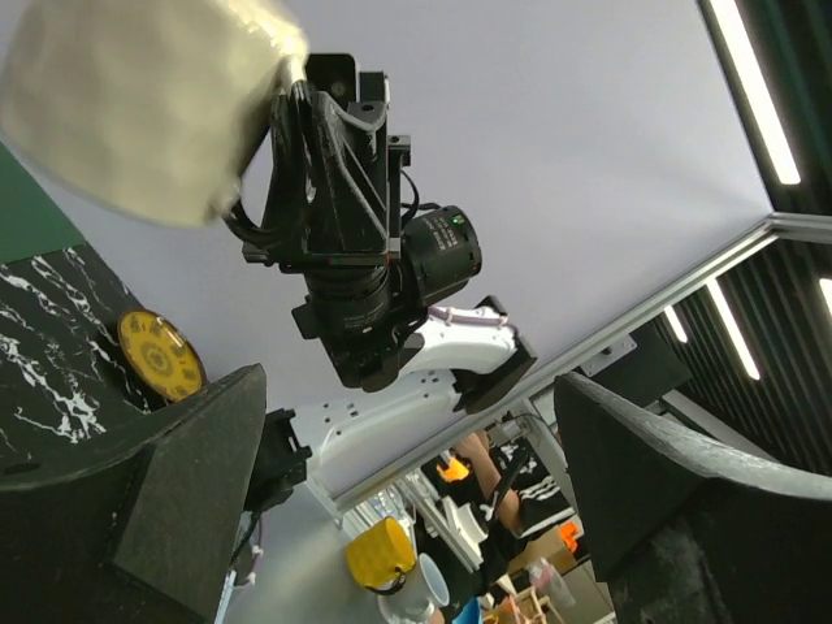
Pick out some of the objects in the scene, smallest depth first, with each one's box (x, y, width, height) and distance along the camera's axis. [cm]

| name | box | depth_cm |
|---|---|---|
| yellow round plate | [118, 309, 89, 93] | 68.0 |
| yellow container | [346, 517, 70, 72] | 79.1 |

